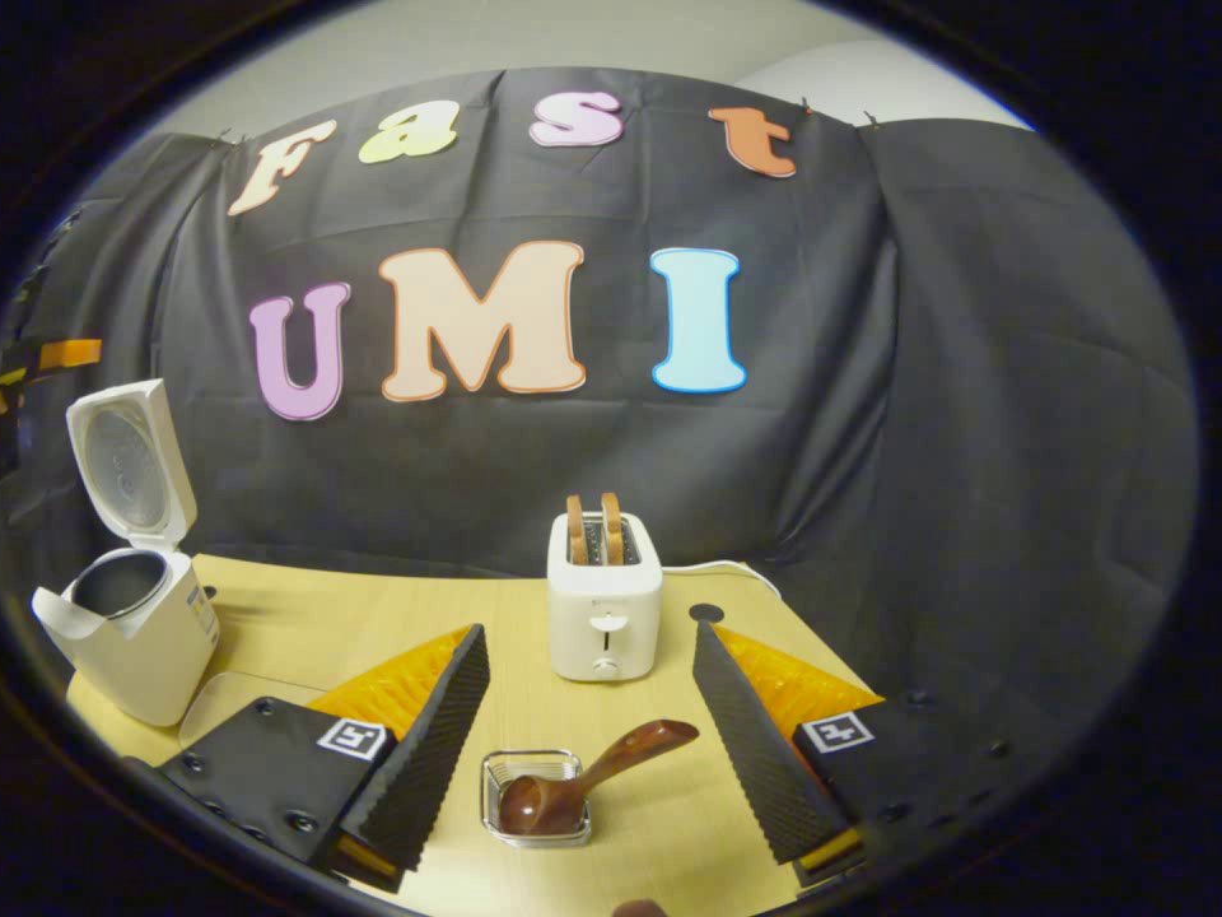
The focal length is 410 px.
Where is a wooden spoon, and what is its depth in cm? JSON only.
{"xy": [646, 743], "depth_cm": 17.0}
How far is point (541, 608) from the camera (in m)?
0.572
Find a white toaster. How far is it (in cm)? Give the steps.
Location: (600, 594)
Edges: (549, 597), (660, 597)
Size in the image = 660 - 549 = 111 px
True size ~ 10.9 cm
Distance from the camera = focal length * true size / size in the image = 410 * 10.9 / 111 = 40.3 cm
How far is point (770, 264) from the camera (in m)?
0.639
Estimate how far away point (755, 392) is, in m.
0.685
